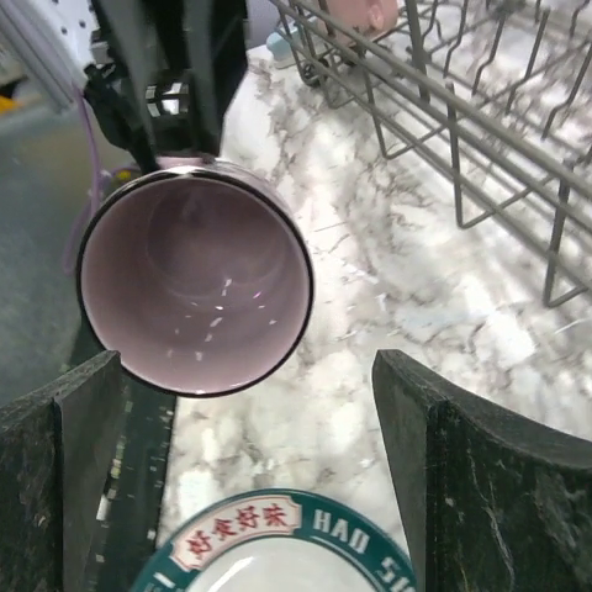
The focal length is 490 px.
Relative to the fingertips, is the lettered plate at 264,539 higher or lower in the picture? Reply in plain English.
The lettered plate at 264,539 is lower in the picture.
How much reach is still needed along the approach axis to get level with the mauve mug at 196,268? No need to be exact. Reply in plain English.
Something like 0.07 meters.
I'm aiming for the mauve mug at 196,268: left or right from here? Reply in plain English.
Pretty sure it's left.
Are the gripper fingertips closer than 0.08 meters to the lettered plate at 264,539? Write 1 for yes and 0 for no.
0
